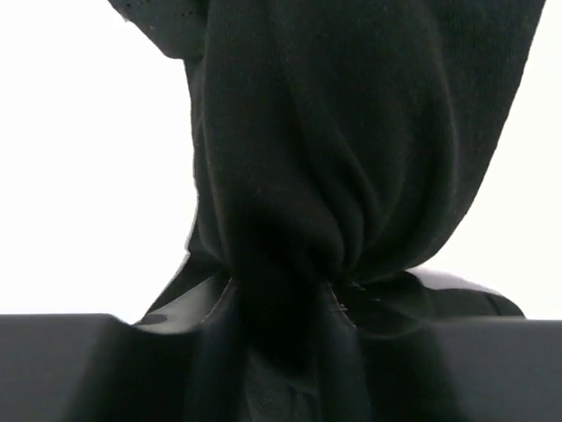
How much distance separates the camera from the spot at <410, 55>? Measure in centimeters.
9.8cm
What's the depth of the black cloth at <277, 325> in this frame? Measure in centimeters.
12.1cm
Depth order question: does the spot at <291, 88> come after the spot at <392, 248> going away from the camera?
no
Please determine whether the spot at <297, 274> is closer to the camera than the spot at <23, 323>.
no
Distance from camera to the spot at <344, 249>: does it exceed 5cm?
yes
